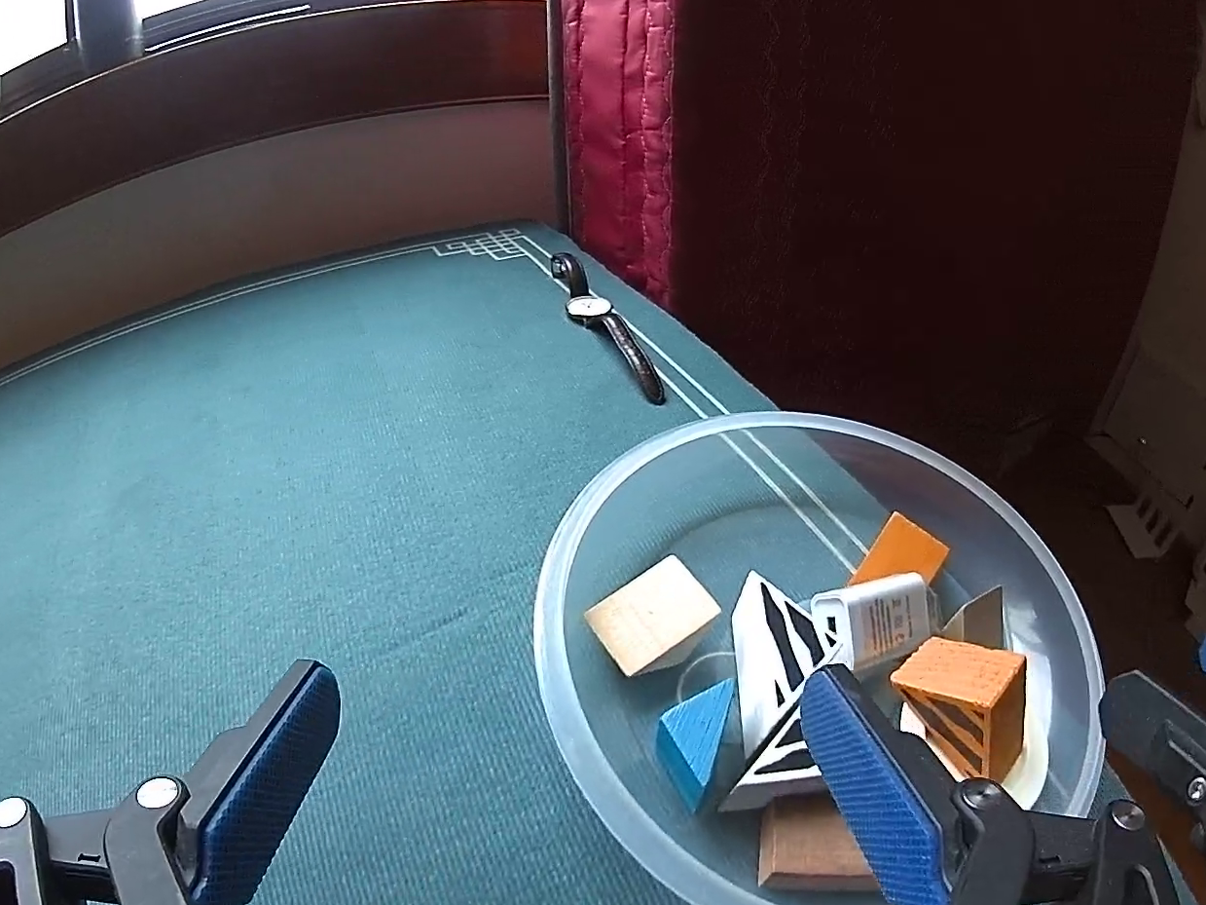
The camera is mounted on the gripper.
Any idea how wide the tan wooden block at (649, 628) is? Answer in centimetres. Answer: 4.1 centimetres.
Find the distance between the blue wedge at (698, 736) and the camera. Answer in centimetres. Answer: 15.9 centimetres.
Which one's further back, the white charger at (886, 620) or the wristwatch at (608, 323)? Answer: The wristwatch.
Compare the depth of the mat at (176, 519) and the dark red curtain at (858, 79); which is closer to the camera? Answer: The mat.
